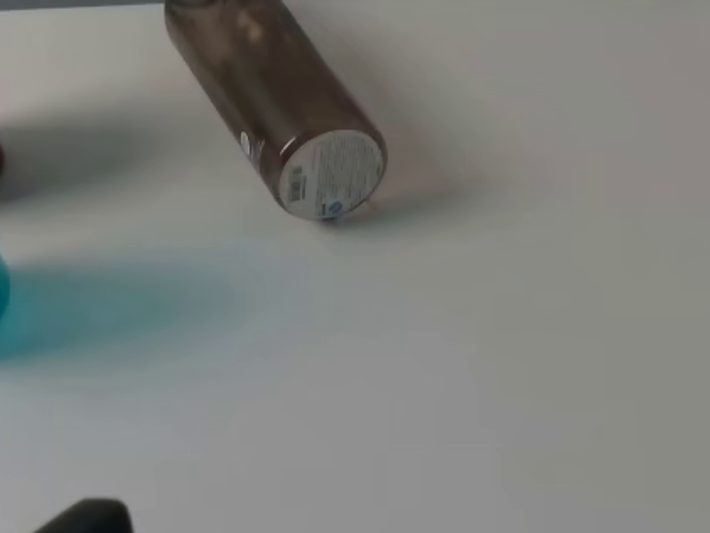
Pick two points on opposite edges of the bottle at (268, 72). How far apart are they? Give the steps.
Real size ≈ 5.7 cm
Edge pixels: (218, 111), (310, 42)
Size in the image = √((310 − 218)² + (111 − 42)²) = 115 px
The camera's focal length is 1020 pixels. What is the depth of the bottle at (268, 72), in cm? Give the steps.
Distance = focal length × real size ÷ size in the image = 1020 × 5.7 ÷ 115 = 50.6 cm
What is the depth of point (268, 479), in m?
0.420
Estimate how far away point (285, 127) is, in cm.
47.4
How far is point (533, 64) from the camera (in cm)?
59.9
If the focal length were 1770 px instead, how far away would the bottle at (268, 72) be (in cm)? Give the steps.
Distance = focal length × real size ÷ size in the image = 1770 × 5.7 ÷ 115 = 87.7 cm
